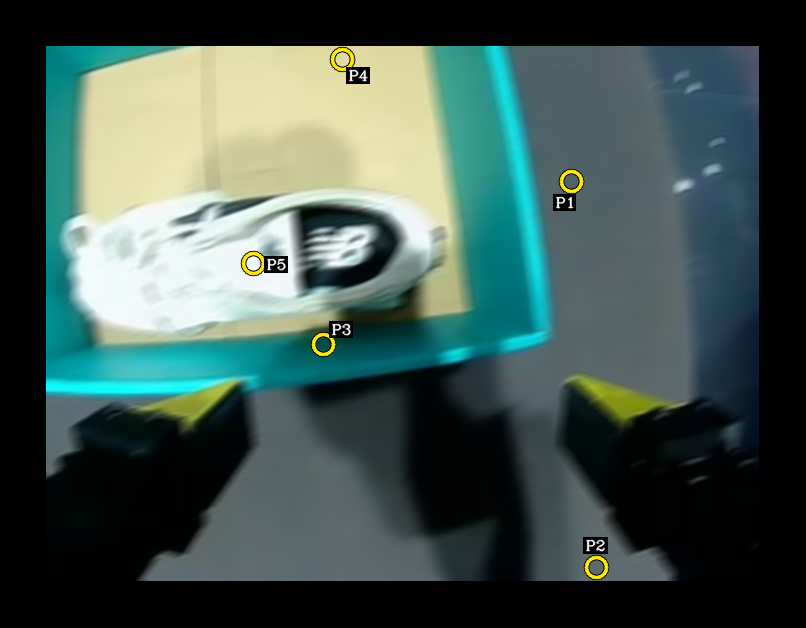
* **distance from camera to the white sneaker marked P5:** 26.2 cm
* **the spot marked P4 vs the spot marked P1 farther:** the spot marked P1
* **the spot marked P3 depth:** 30.4 cm
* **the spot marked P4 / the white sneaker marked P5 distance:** 21.8 cm
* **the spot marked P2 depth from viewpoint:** 45.3 cm
